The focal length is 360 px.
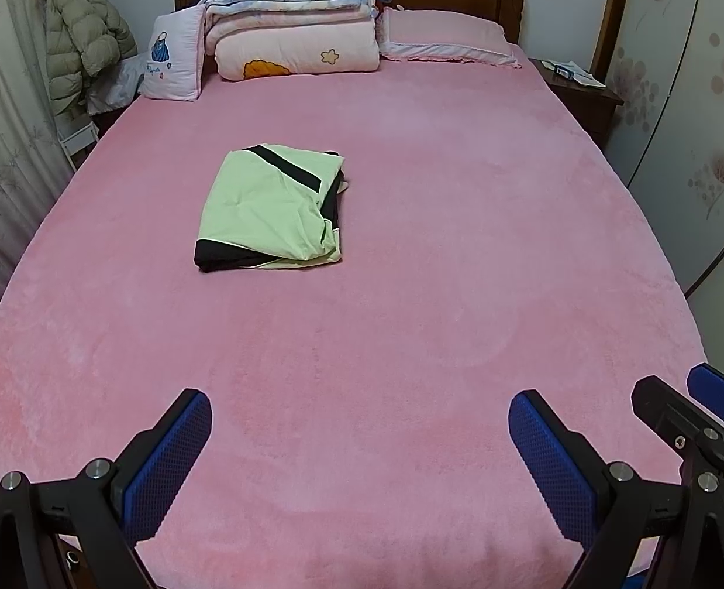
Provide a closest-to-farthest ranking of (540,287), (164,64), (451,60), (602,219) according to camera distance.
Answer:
1. (540,287)
2. (602,219)
3. (164,64)
4. (451,60)

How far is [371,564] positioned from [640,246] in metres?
0.85

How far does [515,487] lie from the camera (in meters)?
0.40

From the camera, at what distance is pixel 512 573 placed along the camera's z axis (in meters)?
0.32

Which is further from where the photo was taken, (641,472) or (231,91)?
(231,91)

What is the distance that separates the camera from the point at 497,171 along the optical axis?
0.80 metres

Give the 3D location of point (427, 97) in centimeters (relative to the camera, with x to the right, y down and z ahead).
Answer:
(21.5, -64.3, 104.1)

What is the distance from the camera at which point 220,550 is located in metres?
0.35

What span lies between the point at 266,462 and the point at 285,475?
0.03m

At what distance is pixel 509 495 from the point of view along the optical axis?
39.0 cm

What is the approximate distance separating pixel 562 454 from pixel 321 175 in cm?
67.6

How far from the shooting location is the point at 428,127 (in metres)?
0.92

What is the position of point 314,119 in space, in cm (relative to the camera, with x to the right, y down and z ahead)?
(-13.5, -50.3, 94.7)

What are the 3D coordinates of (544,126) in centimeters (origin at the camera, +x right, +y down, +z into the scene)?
(58.4, -53.4, 95.6)

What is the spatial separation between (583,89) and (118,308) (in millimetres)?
2011

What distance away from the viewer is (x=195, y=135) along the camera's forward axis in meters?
0.93

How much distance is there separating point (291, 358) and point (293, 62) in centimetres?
112.0

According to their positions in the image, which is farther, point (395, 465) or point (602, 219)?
point (602, 219)

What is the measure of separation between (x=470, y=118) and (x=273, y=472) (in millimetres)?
1034

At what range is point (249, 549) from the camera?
13.97 inches

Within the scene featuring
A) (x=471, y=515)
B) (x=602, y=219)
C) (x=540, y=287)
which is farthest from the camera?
(x=602, y=219)

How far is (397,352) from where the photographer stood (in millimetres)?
529

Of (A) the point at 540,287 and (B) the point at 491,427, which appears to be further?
(A) the point at 540,287
